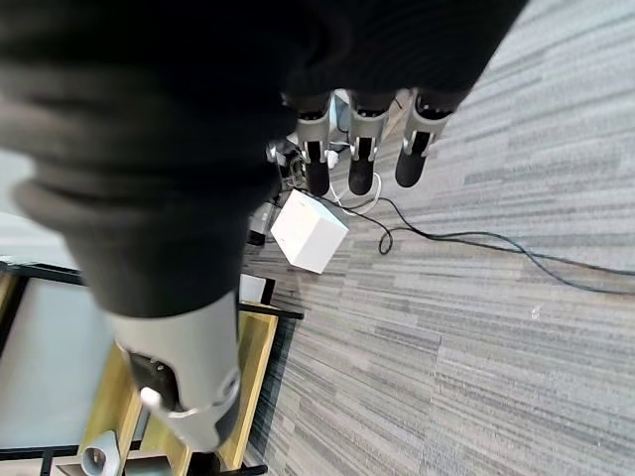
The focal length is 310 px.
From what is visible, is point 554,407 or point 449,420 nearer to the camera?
point 554,407

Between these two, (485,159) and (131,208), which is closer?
(131,208)

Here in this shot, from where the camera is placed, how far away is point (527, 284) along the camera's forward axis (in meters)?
0.628

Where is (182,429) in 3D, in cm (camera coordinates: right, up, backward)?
(-3.3, -4.8, -8.4)

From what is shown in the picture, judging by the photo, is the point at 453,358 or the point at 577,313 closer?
the point at 577,313

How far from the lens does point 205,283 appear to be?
6.3cm

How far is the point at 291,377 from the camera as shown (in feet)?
3.744

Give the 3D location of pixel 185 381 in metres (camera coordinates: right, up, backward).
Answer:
(-0.028, -0.030, -0.073)

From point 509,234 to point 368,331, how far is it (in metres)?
0.440

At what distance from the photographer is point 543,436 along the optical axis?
53.6cm

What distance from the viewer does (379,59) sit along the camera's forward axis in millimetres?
68

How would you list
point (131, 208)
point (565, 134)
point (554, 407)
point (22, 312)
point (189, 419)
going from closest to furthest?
point (131, 208), point (189, 419), point (554, 407), point (565, 134), point (22, 312)

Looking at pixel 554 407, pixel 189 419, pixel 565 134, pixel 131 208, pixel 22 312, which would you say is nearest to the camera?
pixel 131 208

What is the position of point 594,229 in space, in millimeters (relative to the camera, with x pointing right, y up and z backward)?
(531, 42, -566)

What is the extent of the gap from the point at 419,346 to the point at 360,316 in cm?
21.5

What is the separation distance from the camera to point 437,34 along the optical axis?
0.206 ft

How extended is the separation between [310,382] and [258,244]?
0.847 metres

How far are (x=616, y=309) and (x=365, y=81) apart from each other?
2.225 feet

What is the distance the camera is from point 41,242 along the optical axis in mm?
937

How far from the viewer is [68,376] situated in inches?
39.08

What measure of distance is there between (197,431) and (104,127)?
78 mm

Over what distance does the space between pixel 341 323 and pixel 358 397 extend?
0.733ft

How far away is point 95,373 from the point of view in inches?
40.83
